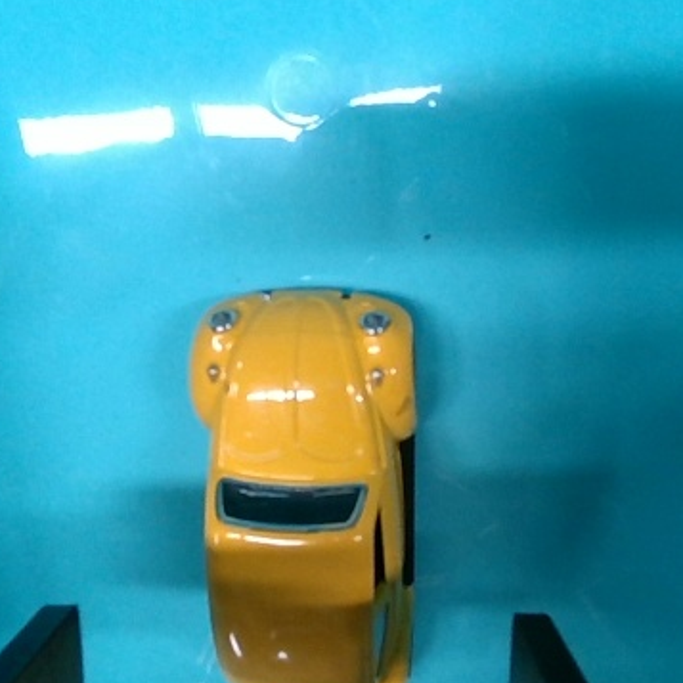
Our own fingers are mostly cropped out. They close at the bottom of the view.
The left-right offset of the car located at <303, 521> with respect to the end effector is 0.2 cm right.
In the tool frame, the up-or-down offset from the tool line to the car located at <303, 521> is 3.5 cm up.
